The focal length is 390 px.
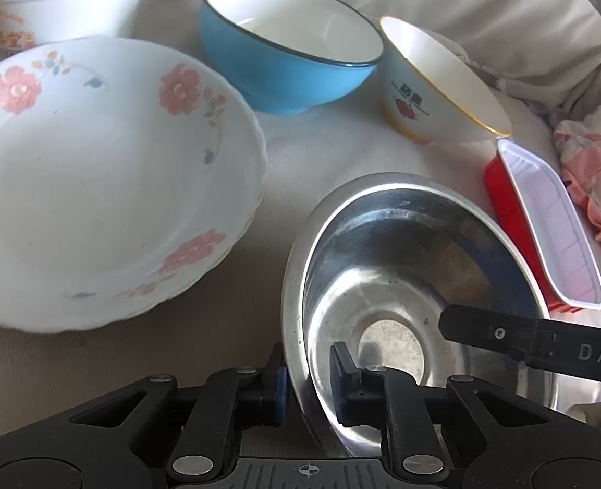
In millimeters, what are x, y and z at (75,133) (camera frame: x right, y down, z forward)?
(-130, -65, 192)

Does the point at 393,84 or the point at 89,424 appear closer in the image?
the point at 89,424

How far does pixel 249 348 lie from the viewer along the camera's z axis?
0.17 m

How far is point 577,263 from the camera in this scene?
319mm

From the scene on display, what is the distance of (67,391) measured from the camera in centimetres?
13.3

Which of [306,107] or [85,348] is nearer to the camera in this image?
[85,348]

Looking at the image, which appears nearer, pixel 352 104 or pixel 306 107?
pixel 306 107

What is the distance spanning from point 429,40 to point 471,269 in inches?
10.45

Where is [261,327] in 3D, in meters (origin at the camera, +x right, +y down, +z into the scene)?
(-0.018, 0.039, 0.183)

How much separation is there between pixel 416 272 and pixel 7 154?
230mm

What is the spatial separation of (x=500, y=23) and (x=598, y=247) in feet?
1.24

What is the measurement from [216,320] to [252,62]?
0.481ft

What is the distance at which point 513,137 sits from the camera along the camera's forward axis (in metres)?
0.46

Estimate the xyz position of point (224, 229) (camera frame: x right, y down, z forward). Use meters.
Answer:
(-0.032, -0.006, 0.164)

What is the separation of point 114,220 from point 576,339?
20.8 centimetres

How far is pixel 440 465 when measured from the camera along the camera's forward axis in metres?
0.06

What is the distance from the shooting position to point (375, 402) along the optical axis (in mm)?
96

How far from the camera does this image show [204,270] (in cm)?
14.5

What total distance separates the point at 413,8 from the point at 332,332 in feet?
1.68

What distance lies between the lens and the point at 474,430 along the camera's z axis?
0.07 m

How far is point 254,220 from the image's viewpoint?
21.5cm

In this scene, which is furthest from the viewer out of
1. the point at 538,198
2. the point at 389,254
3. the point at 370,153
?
the point at 538,198

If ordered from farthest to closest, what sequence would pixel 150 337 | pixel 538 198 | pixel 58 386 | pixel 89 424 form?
pixel 538 198 → pixel 150 337 → pixel 58 386 → pixel 89 424
